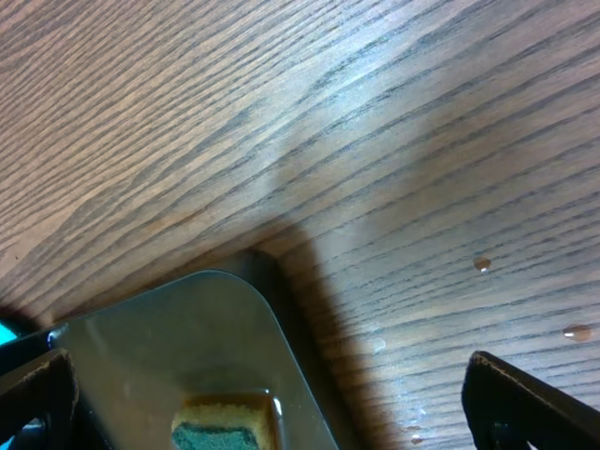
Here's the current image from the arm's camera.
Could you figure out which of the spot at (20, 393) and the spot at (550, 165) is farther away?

The spot at (550, 165).

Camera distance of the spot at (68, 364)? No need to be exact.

92 millimetres.

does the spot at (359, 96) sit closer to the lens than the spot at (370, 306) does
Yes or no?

Yes.

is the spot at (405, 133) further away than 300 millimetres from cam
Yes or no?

No.

